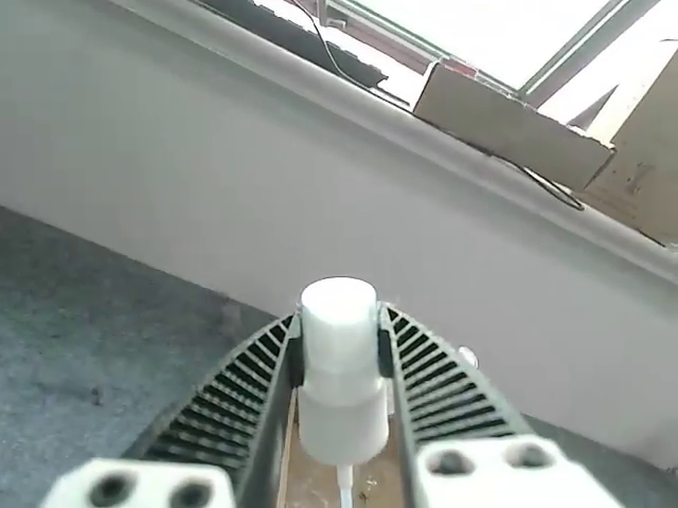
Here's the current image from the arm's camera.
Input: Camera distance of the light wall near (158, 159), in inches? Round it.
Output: about 19 inches
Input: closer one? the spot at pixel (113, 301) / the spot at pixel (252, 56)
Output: the spot at pixel (252, 56)
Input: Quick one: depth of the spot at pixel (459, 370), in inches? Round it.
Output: about 4 inches
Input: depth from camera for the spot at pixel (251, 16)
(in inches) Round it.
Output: about 15 inches
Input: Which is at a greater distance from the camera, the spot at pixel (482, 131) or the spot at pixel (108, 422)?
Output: the spot at pixel (482, 131)
